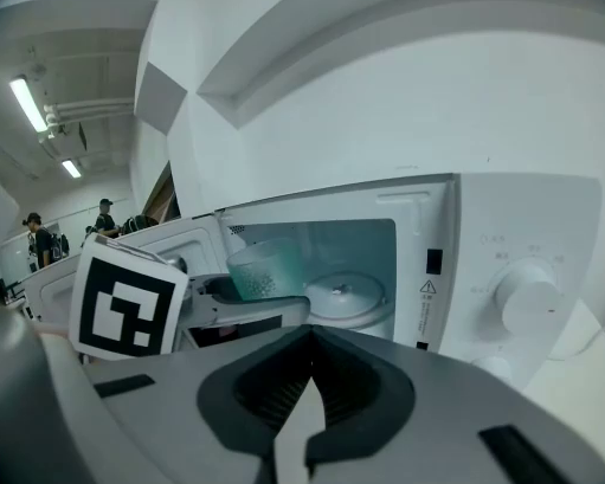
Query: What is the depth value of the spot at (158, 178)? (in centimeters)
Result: Looks like 127 centimeters.
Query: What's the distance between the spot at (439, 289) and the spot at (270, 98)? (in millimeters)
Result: Around 674 millimeters, point to point.
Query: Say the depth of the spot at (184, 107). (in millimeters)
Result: 520 millimeters from the camera.
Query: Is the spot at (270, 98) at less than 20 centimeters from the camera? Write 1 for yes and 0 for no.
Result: 0
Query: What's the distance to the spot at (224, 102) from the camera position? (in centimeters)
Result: It's about 58 centimeters away.
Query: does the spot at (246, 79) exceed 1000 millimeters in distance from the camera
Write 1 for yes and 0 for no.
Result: 0
